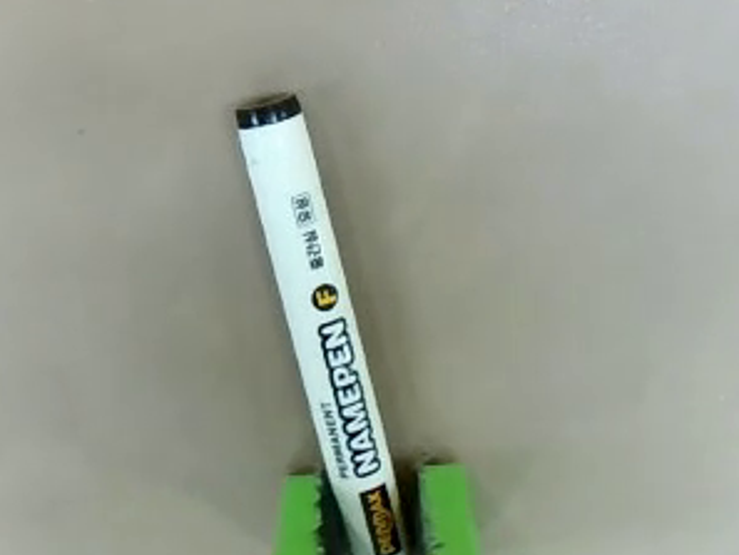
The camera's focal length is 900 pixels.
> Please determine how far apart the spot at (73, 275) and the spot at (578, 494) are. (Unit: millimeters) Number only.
105
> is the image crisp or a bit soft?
a bit soft, low-res
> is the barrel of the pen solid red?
no, it's white
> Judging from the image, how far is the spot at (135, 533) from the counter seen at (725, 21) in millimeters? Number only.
147
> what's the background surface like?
plain, smooth greyish-beige surface
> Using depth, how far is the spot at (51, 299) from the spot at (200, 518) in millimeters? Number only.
52
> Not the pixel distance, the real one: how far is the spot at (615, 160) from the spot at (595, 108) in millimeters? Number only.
10
